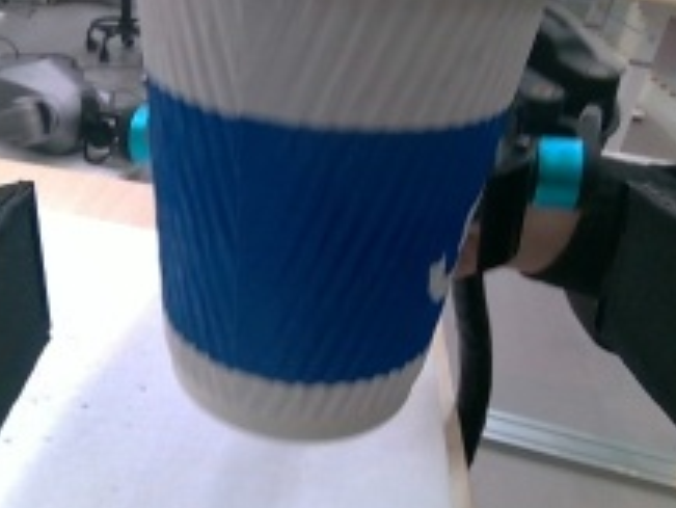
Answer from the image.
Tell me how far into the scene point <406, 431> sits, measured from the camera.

~389 millimetres

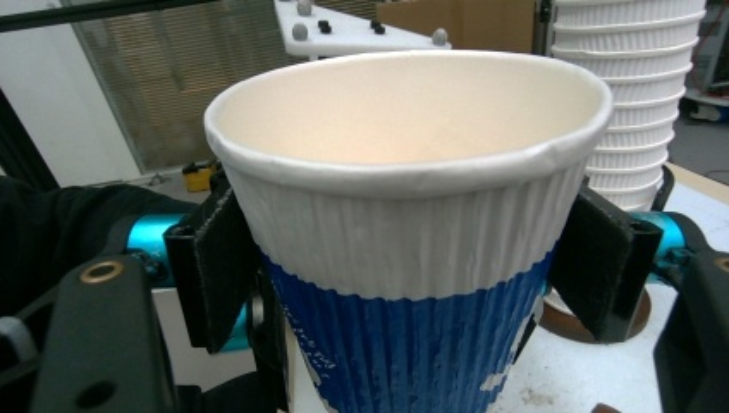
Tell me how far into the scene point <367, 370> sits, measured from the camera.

~72 millimetres

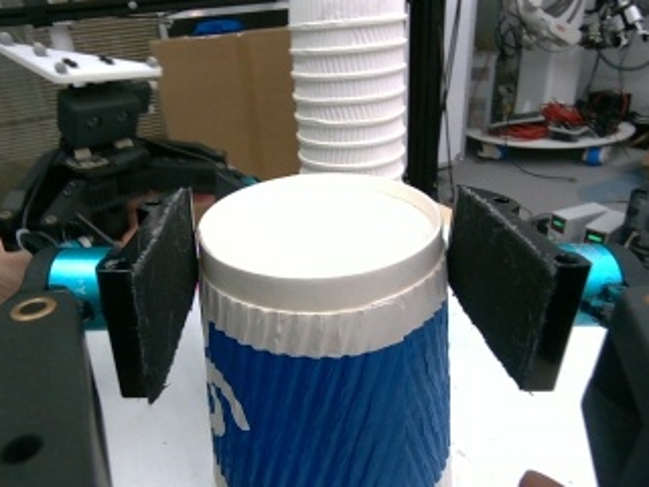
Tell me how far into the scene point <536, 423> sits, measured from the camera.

~337 millimetres

